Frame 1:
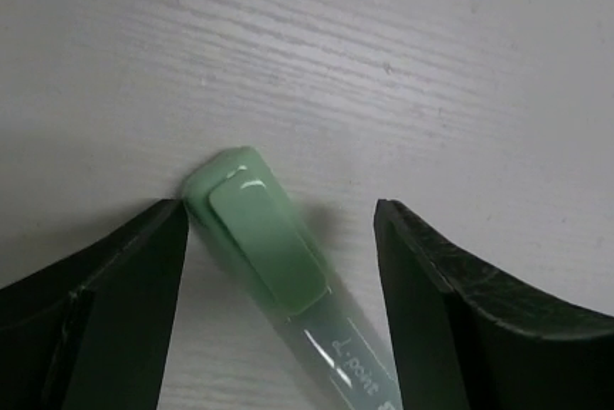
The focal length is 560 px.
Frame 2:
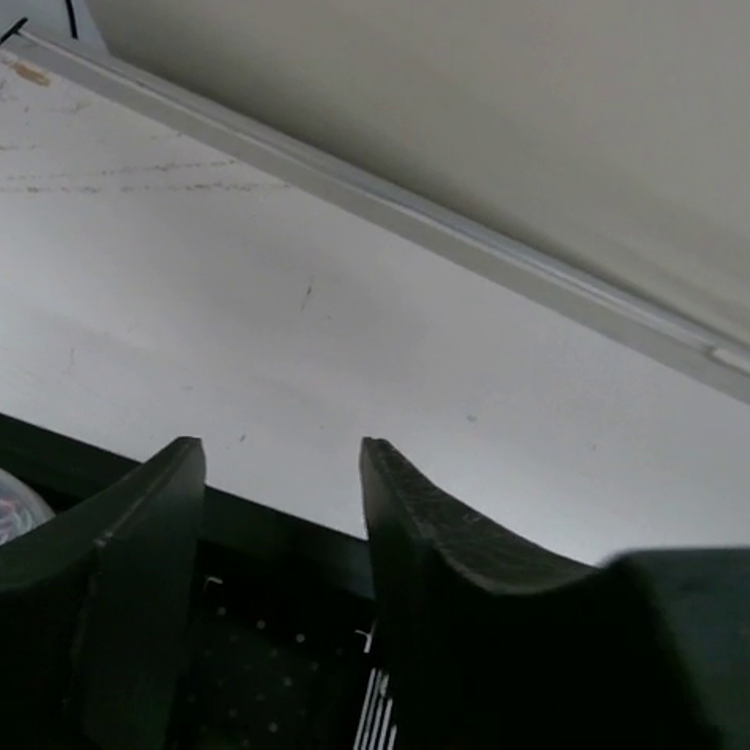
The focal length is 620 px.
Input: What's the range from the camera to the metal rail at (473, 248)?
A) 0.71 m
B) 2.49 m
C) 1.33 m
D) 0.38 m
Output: D)
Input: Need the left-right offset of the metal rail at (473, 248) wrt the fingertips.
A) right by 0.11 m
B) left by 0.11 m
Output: A)
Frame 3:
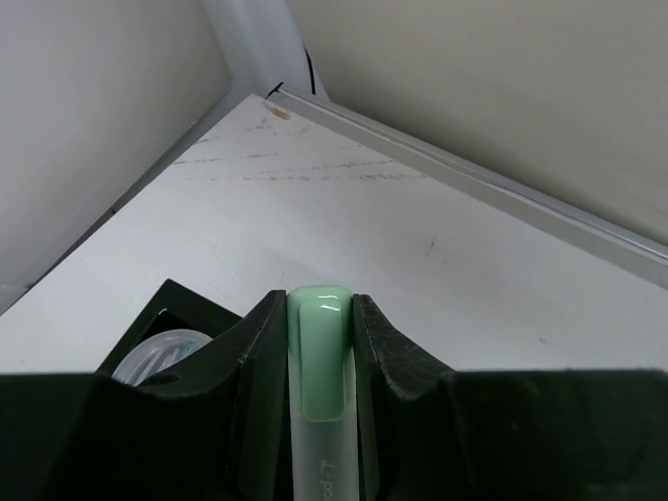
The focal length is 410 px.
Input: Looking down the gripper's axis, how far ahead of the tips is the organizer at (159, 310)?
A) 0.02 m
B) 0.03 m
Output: B)
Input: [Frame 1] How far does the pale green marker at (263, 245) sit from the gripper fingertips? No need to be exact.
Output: 0.01 m.
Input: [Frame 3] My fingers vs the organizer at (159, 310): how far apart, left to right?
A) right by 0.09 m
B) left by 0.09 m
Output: B)
